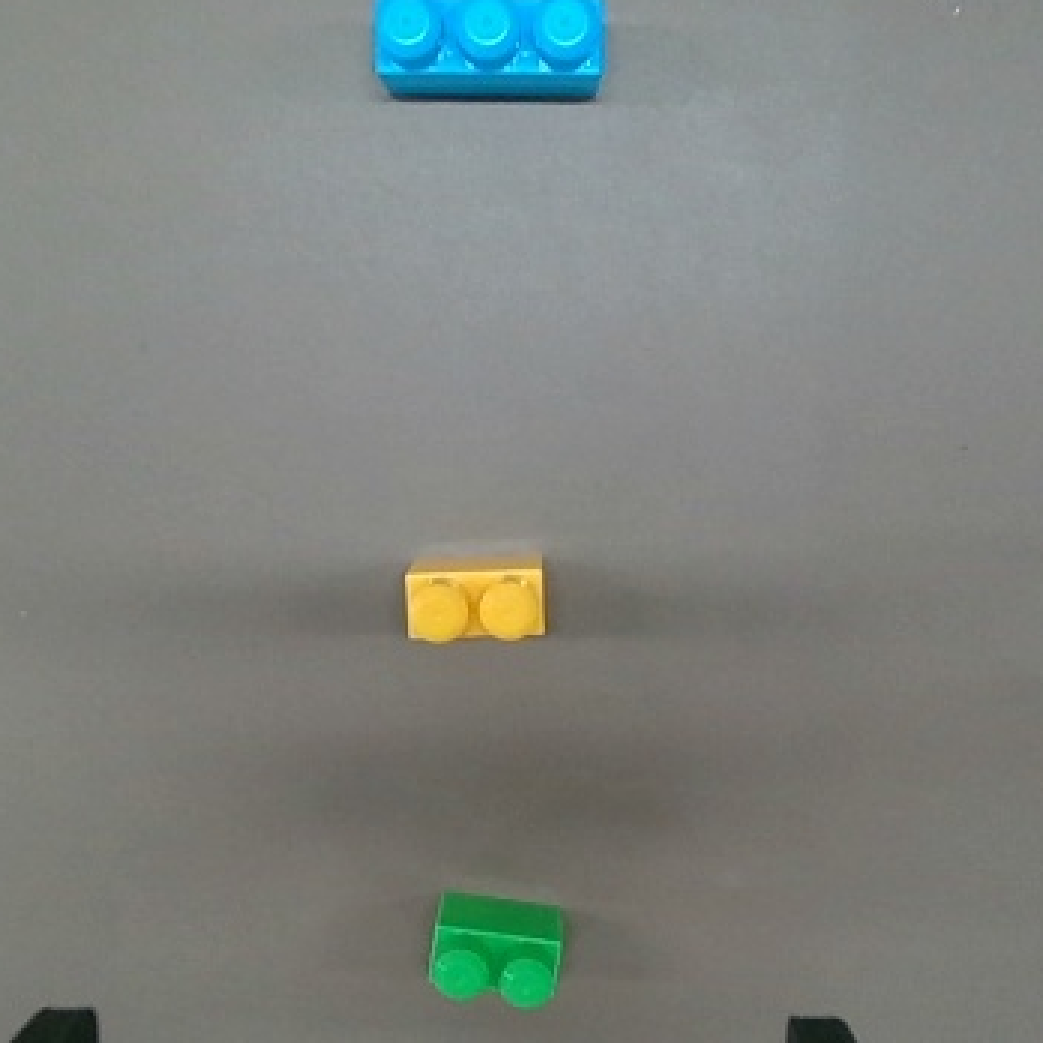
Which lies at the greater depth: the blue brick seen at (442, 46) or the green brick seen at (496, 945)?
the green brick

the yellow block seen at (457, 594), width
3.4 centimeters

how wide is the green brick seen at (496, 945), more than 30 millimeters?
yes

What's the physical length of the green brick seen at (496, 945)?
6.3 centimeters

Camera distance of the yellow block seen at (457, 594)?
51.3 centimeters

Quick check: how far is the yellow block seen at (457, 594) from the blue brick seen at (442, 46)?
22.7 centimeters

